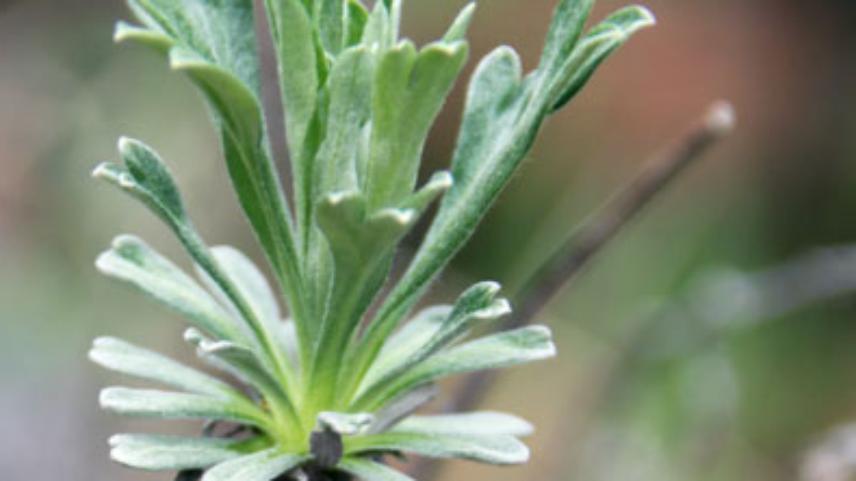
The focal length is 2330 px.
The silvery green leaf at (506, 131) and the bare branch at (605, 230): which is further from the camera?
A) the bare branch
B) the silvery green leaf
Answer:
A)
